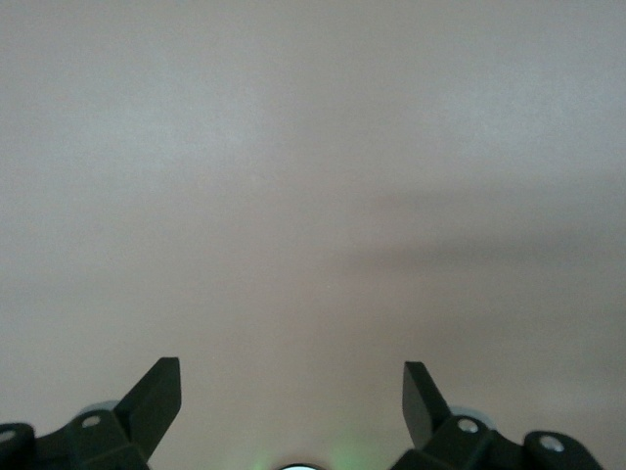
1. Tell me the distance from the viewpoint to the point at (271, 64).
55.2 centimetres, roughly.
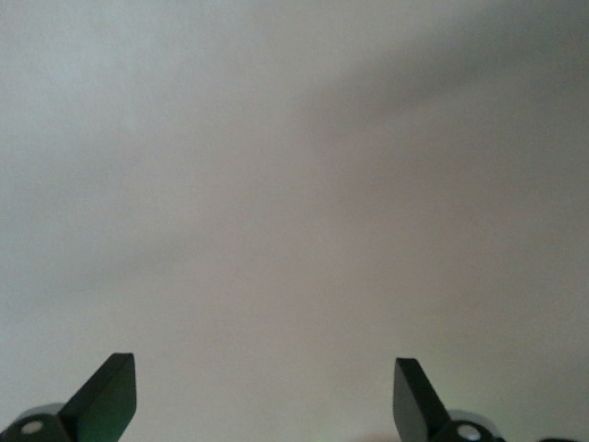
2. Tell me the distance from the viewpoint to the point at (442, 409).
11.7 centimetres, roughly.
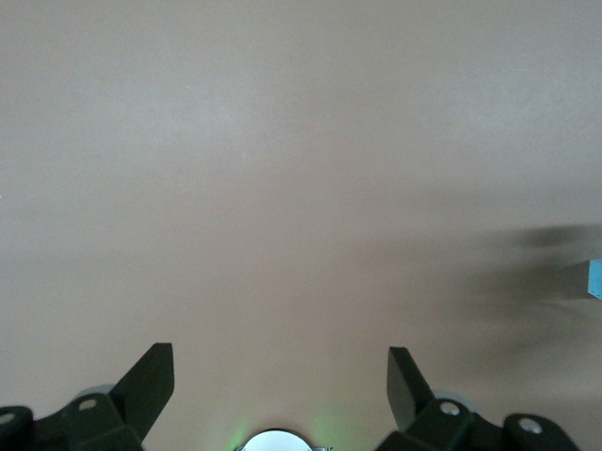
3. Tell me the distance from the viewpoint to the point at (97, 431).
9.5 centimetres, roughly.
